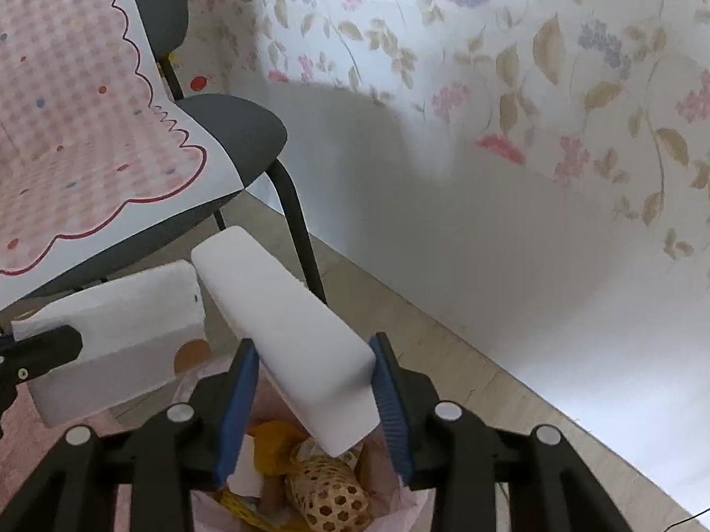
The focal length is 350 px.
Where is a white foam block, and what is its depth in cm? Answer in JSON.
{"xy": [318, 362], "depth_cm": 10.5}
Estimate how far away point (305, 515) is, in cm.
28.6
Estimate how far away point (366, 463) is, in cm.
39.4
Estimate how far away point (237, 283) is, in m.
0.14
